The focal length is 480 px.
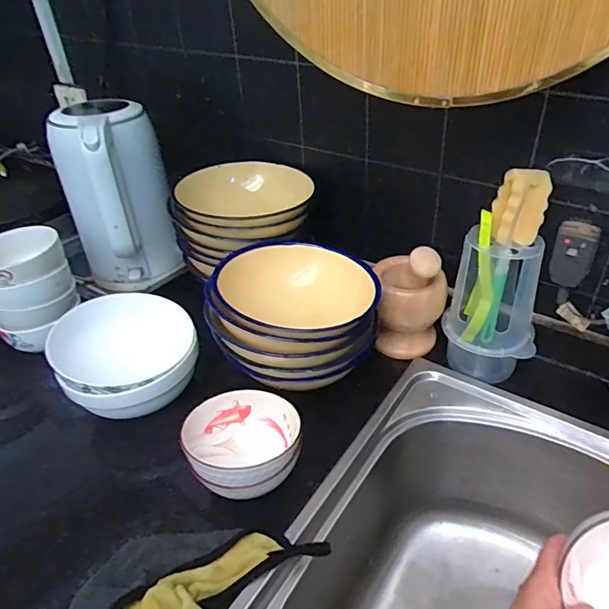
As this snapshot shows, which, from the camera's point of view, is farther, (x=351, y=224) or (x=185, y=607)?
(x=351, y=224)

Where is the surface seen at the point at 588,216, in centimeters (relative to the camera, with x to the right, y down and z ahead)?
(32.2, -10.0, 51.9)

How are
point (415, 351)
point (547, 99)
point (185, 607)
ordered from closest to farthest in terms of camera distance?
point (185, 607) → point (547, 99) → point (415, 351)

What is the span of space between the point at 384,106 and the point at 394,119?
0.069 feet

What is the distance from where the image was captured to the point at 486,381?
2.022 ft

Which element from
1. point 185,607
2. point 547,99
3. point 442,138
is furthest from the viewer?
point 442,138

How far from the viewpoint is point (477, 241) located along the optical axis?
0.528 m

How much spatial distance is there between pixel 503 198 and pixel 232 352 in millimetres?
343

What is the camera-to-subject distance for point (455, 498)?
62.2cm

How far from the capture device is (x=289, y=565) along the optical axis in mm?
443

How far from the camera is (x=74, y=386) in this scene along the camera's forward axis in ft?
1.724

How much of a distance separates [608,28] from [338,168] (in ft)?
1.250

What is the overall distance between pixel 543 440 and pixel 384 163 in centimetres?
40.4

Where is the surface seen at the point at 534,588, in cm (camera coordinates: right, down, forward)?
(17.5, 21.4, 35.6)

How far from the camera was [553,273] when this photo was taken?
542mm

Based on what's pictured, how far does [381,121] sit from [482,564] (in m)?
0.582

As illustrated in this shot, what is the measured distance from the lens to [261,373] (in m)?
0.545

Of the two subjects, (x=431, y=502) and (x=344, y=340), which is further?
(x=431, y=502)

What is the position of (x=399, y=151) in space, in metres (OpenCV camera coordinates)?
(0.127, -0.203, 0.628)

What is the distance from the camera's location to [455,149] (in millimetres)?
586

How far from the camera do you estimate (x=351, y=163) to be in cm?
66.9

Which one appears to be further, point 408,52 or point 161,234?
point 161,234

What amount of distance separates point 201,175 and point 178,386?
31.0 cm
